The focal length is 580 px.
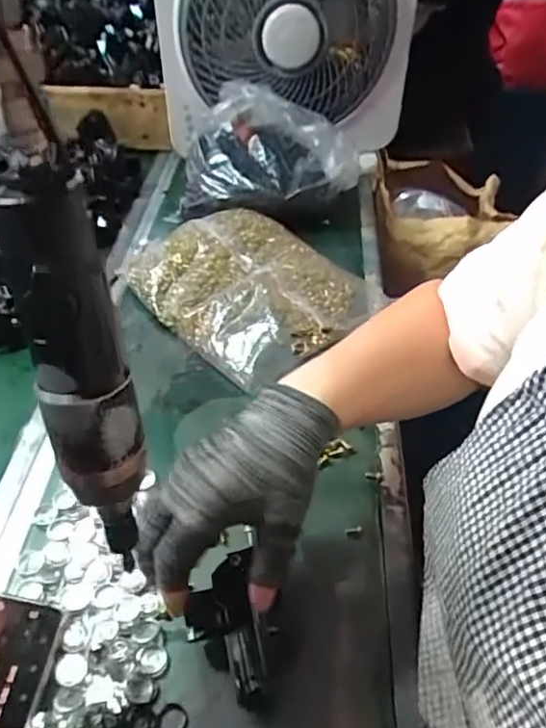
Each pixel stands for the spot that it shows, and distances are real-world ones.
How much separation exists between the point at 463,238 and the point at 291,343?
0.363m

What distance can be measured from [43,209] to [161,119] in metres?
0.763

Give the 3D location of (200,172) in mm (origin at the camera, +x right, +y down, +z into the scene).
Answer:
(-90, -238, 715)

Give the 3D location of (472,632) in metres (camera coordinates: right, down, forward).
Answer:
(0.088, 0.118, 0.255)

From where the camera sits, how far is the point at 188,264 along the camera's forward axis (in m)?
0.628

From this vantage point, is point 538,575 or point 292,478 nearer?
point 538,575

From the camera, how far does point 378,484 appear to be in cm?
46.3

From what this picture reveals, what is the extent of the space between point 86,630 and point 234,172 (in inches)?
20.69

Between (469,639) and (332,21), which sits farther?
(332,21)

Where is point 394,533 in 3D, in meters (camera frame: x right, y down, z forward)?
(0.092, 0.129, 0.440)

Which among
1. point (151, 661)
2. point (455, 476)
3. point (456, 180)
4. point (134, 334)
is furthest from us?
point (456, 180)

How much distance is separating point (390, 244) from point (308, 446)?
0.560m

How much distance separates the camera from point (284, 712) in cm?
35.3

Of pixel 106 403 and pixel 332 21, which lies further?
pixel 332 21

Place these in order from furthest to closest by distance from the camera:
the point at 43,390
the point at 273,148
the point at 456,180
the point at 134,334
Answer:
the point at 456,180, the point at 273,148, the point at 134,334, the point at 43,390

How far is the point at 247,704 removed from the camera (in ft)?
1.167

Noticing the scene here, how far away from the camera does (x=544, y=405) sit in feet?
0.835

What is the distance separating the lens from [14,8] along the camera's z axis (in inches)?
38.37

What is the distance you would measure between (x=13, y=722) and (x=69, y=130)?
770 mm

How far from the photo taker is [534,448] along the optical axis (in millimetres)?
255

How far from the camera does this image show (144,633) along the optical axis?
1.243 ft

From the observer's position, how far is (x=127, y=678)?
36.0 centimetres

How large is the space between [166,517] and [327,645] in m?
0.145
